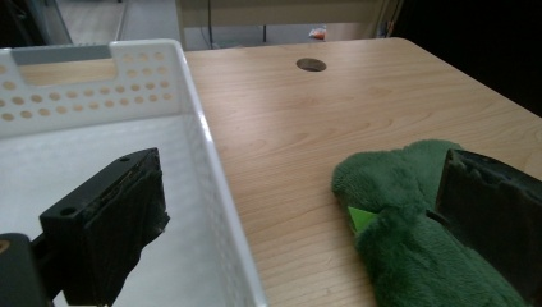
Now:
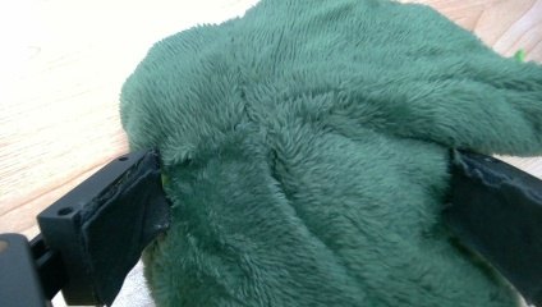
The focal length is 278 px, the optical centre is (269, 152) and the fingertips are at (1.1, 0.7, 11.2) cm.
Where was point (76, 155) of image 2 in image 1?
[298, 202]
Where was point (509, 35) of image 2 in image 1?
out of view
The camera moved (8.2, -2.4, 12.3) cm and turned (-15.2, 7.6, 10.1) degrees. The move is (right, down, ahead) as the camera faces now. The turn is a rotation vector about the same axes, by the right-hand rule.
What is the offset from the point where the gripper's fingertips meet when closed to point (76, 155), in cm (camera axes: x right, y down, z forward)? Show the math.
In image 1: (298, 202)
Lens distortion: small
Corrected for the turn = (298, 202) rotated by (15.2, -7.6, -10.1) degrees = (263, 125)
Disparity in x = 263 − 76 = 187 px
Pixels from centre = 263 − 269 = -6 px
Depth = (focal length × move right − pixels from centre × move ahead) / disparity = (278 × 8.2 − (-6) × 12.3) / 187 = (2279.6 − (-73.8)) / 187 = 2353.4 / 187 = 12.6 cm
Right of the camera ≈ -8.9 cm
Down from the camera ≈ 0.1 cm
From the fingertips = (right, down, depth) − fingertips = (-8.9, 0.1, 12.6) − (1.1, 0.7, 11.2) = (-10.0, -0.6, 1.4) cm
Between the fingers? no
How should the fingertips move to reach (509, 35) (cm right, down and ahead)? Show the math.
In image 1: out of view, so can't triangulate
Depth ≈ 19.8 cm
Right of the camera ≈ 17.3 cm
Down from the camera ≈ -8.5 cm
From the fingertips = (right, down, depth) − fingertips = (17.3, -8.5, 19.8) − (1.1, 0.7, 11.2) = (16.2, -9.2, 8.6) cm
Between the fingers? no
